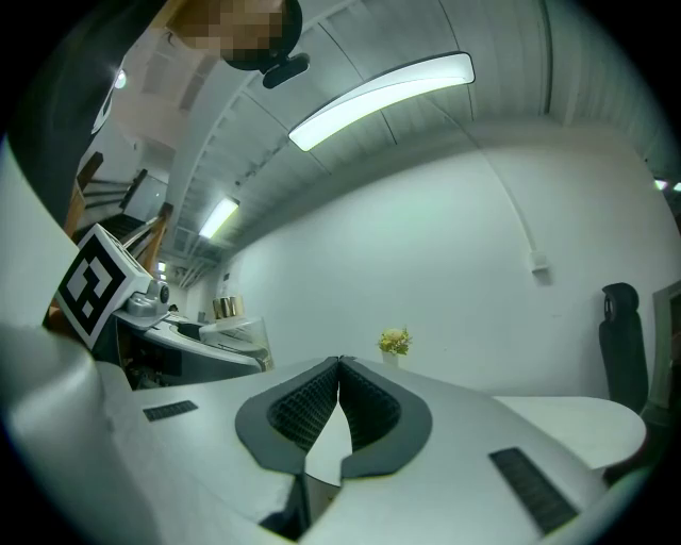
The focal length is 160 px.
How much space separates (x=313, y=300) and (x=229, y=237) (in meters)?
2.337

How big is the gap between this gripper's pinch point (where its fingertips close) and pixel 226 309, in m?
0.103

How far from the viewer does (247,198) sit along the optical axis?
5.811 ft

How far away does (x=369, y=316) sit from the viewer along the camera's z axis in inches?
36.08

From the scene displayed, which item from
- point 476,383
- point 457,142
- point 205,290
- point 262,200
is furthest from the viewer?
point 205,290

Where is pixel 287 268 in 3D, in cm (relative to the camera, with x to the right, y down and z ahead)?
(-51.3, -4.3, 147.4)

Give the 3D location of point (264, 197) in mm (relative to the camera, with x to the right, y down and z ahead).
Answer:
(-977, -956, 1799)

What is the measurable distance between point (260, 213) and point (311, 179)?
96.0 centimetres

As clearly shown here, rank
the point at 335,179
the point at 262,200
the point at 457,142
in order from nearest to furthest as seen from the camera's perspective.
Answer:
the point at 457,142, the point at 335,179, the point at 262,200

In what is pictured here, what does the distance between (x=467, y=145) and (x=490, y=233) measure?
75.3 centimetres

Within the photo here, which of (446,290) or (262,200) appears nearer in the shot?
(446,290)

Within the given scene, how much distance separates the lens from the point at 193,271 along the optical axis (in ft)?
10.827

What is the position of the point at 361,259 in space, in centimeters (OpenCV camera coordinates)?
(12.7, -9.3, 105.5)

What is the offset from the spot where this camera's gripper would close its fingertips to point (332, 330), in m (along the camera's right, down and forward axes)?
(-0.056, 0.327, 0.924)

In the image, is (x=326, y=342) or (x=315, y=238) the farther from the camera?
(x=315, y=238)

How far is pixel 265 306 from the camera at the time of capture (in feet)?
5.009

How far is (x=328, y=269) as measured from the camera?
119.3cm

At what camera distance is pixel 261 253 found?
185.9 centimetres

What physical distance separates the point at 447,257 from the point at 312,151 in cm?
144.8

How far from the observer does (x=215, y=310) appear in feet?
0.420

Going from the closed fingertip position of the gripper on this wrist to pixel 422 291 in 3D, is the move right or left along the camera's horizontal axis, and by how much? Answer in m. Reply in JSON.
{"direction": "right", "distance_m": 0.431}

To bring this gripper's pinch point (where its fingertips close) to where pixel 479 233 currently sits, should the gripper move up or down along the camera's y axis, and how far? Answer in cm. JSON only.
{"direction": "up", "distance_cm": 26.2}

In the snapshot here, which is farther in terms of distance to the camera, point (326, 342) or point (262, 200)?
point (262, 200)

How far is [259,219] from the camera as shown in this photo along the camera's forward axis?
86.19 inches

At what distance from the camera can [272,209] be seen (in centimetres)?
201.2

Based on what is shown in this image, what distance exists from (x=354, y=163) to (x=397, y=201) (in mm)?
731

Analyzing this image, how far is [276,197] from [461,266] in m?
2.032
